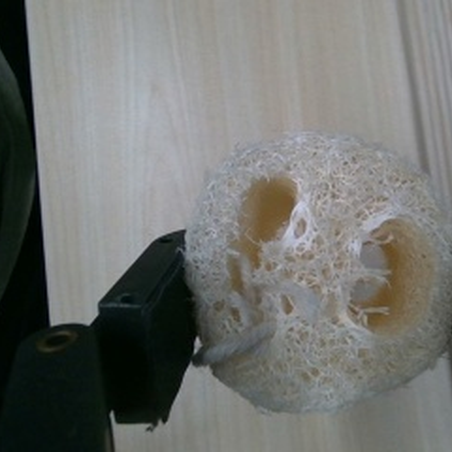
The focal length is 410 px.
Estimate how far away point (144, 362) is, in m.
0.067
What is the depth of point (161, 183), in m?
0.223
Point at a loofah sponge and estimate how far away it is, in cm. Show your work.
Pixel: (326, 264)
Edges: (327, 136), (327, 409)
Size in pixels = 409 - 136 = 273 px
Physical size ≈ 4.8 cm
Distance from the camera = focal length × physical size / size in pixels = 410 × 4.8 / 273 = 7.2 cm
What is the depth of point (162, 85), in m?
0.227
